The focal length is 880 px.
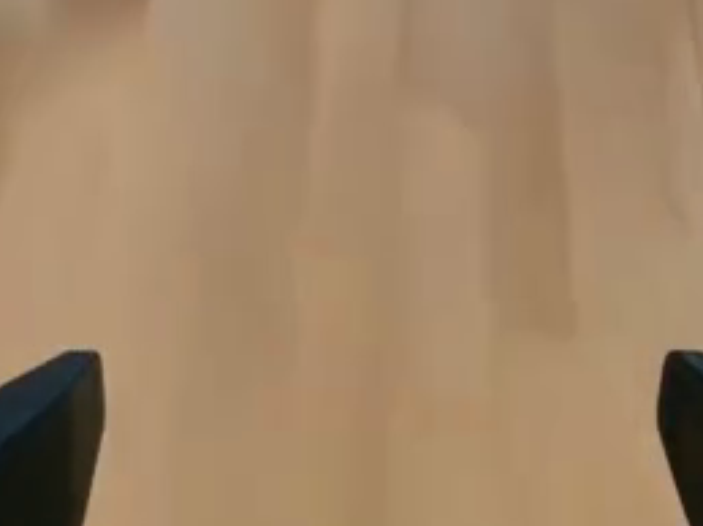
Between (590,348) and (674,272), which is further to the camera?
(674,272)

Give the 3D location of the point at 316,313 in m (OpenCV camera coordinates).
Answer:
(-0.017, 0.023, 0.401)

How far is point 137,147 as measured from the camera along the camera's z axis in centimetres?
41.1

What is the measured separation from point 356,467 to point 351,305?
74 millimetres

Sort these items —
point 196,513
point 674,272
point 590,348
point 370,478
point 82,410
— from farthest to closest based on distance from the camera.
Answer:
point 674,272 → point 590,348 → point 370,478 → point 196,513 → point 82,410

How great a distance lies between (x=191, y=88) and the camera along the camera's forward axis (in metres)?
0.434

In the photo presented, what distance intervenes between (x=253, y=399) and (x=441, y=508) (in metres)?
0.092

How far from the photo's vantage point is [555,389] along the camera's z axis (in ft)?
1.374

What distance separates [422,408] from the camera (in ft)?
1.297

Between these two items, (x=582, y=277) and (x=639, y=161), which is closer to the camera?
(x=582, y=277)

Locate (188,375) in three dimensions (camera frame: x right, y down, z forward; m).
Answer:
(-0.070, 0.048, 0.372)

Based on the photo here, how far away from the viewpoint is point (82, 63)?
0.423 meters

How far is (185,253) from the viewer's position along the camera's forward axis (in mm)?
395

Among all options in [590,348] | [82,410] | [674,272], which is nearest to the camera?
[82,410]

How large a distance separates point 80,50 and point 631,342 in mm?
308

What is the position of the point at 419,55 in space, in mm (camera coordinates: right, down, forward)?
(37, -115, 485)

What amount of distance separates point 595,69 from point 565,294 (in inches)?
6.03

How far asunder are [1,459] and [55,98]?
36.4 centimetres

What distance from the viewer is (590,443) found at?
412 mm

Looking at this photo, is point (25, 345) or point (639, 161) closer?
point (25, 345)

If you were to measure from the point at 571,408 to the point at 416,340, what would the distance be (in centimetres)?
7.9

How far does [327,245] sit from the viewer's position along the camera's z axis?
417 millimetres

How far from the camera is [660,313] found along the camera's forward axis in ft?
1.493
